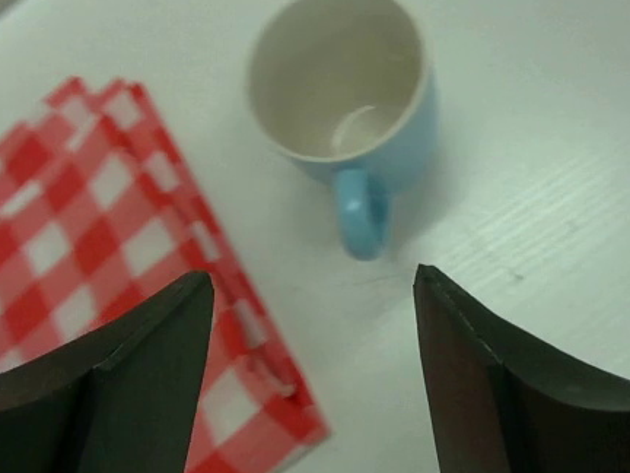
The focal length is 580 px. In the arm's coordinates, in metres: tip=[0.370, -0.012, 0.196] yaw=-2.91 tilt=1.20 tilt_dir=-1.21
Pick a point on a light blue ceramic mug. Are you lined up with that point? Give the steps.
Light blue ceramic mug: at (344, 85)
Where the gripper would land if lowered straight down: (423, 334)
Offset right in the image ≈ -0.030 m
Offset up in the image ≈ 0.130 m
Image right, in the arm's axes = (cos(yaw), sin(yaw)) = (cos(-2.91), sin(-2.91)) = (-0.973, -0.230)
Image up, in the arm's axes = (-sin(yaw), cos(yaw)) = (0.230, -0.973)
Move = offset right × image right + offset up × image up = -0.030 × (-0.973, -0.230) + 0.130 × (0.230, -0.973) = (0.059, -0.120) m
Goal = tip + move = (0.370, -0.012) + (0.059, -0.120) = (0.429, -0.132) m
Length of the move = √(0.059² + (-0.120)²) = 0.134 m
Lined up (within 0.02 m)? 0.134 ≥ 0.02, so no
